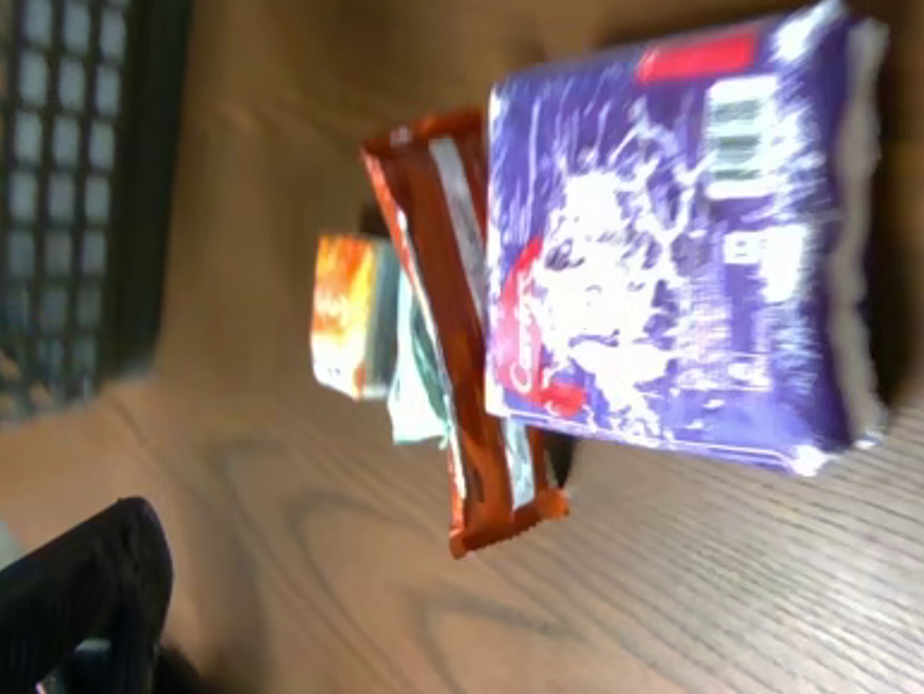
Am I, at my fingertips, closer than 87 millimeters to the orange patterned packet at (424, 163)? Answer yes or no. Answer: no
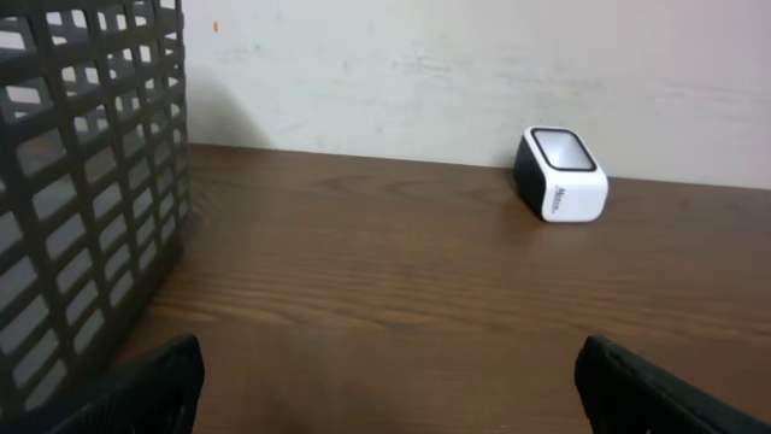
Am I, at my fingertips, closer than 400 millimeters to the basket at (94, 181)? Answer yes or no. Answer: yes
